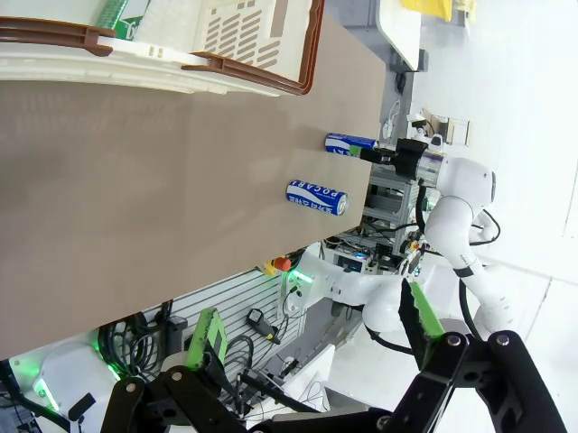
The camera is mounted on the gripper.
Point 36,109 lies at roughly 268 mm from the camera.
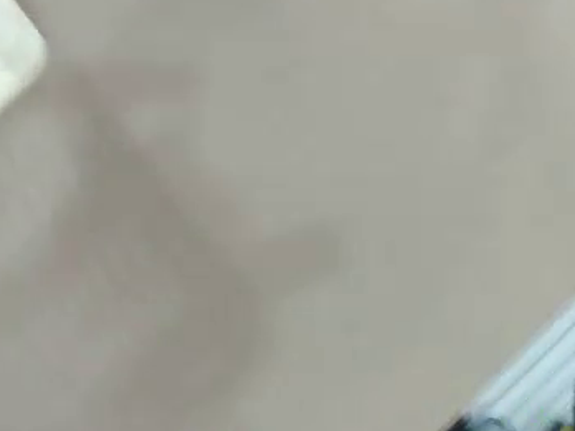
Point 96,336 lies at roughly 317 mm from the camera.
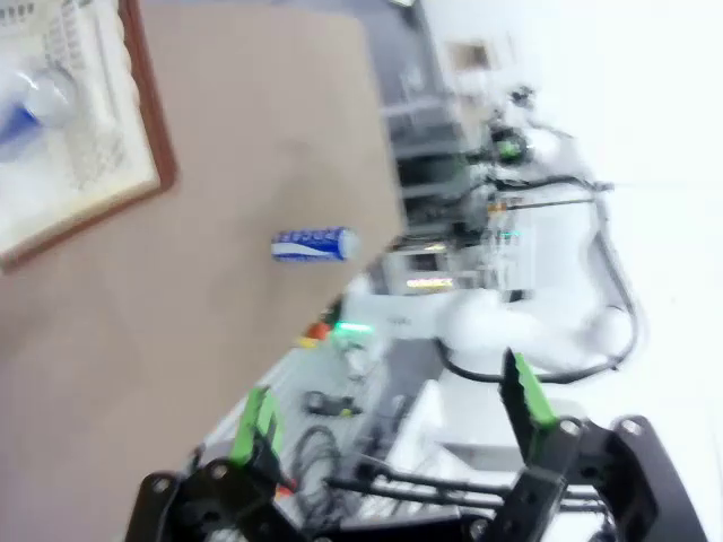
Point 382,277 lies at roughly 3092 mm from the camera.
